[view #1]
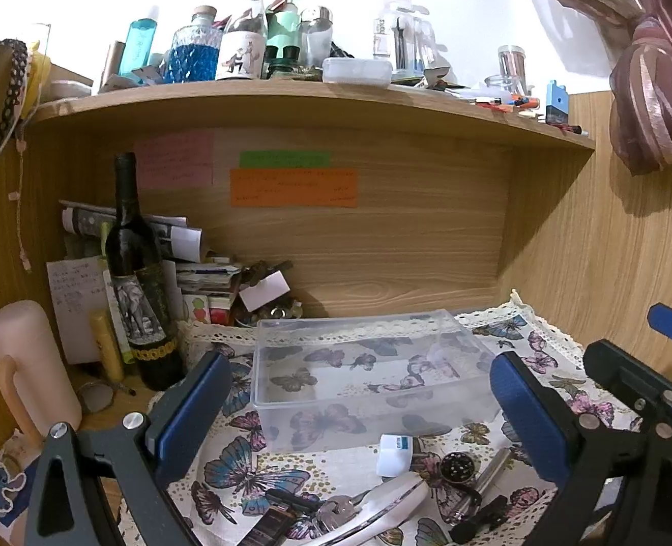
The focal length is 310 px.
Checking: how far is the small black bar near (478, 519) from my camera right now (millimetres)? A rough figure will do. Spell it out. One hundred seventy-nine millimetres.
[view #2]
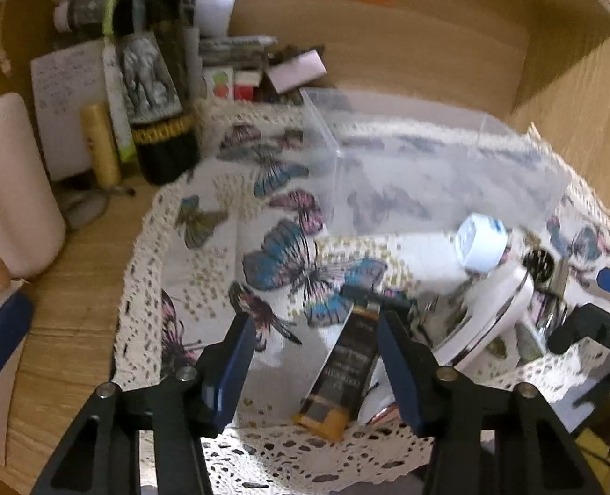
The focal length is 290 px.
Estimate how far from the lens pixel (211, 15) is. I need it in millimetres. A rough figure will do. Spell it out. Two hundred fifteen millimetres.
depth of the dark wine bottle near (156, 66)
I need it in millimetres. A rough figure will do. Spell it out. One hundred eighty-seven millimetres.
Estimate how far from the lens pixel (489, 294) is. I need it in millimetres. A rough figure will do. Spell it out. One hundred forty-three millimetres.
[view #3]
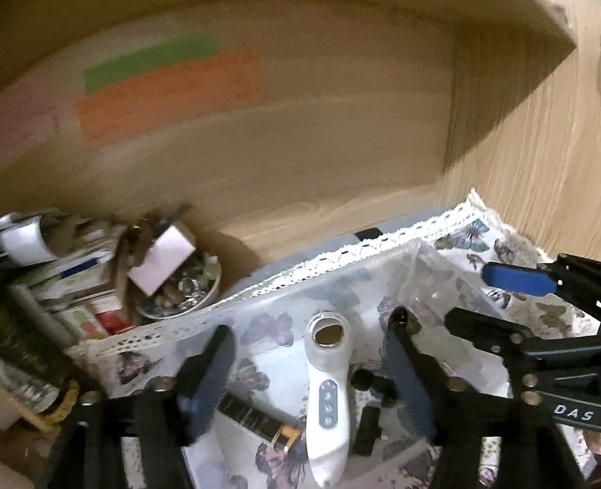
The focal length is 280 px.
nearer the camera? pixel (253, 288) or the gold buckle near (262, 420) The gold buckle near (262, 420).
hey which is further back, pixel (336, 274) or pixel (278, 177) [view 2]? Pixel (278, 177).
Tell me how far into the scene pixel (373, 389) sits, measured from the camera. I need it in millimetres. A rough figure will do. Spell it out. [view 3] Two hundred four millimetres.
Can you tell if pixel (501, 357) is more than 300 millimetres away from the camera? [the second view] No.
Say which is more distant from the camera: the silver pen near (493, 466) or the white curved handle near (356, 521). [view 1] The silver pen.
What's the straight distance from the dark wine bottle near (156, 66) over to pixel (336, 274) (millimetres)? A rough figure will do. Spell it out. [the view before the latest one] Two hundred thirty millimetres.
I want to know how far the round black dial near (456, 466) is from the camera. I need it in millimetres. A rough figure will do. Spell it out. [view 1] Two hundred thirty-seven millimetres.
